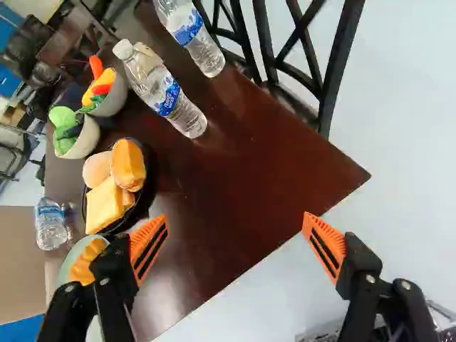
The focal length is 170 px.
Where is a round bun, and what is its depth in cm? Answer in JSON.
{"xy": [97, 169], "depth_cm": 43.9}
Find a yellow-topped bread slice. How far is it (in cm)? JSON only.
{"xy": [105, 204], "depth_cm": 39.7}
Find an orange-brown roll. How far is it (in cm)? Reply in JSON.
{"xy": [129, 164], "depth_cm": 38.1}
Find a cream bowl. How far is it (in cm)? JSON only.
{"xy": [87, 140], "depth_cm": 52.8}
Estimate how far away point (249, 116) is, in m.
0.35
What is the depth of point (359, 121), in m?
0.91
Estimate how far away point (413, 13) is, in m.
0.94
